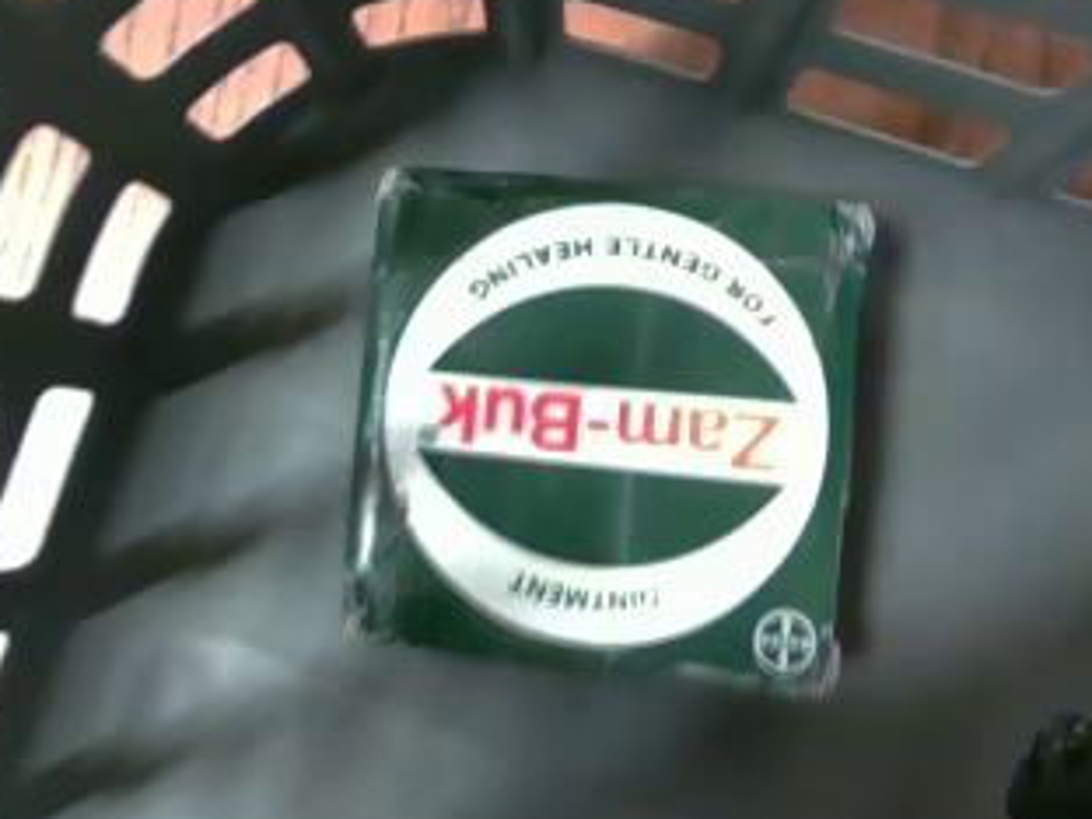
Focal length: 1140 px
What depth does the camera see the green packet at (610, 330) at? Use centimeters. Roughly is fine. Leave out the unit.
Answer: 15
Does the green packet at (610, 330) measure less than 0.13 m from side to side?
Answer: Yes.
